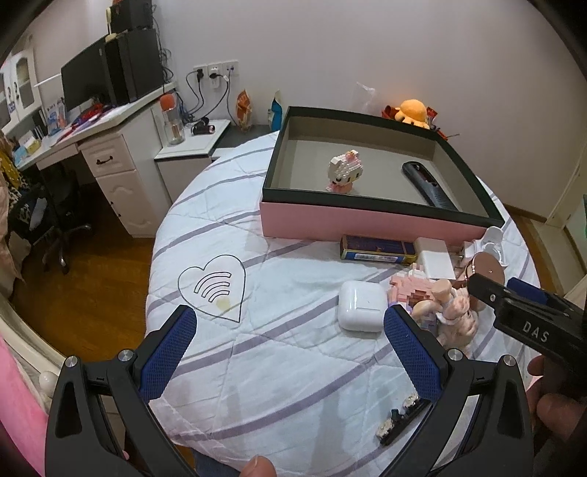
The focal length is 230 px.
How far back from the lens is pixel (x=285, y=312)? About 0.176m from the camera.
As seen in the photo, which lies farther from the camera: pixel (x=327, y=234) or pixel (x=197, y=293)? Pixel (x=327, y=234) is more distant.
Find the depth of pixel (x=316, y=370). Looks like 0.147m.
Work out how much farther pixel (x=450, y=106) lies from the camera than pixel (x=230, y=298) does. My estimate is 0.694m.
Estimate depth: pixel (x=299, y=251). Approximately 0.216m.
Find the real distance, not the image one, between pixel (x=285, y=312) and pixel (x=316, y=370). Somewhere around 0.053m.
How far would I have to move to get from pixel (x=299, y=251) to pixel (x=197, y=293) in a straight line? Best guess: 0.103m.
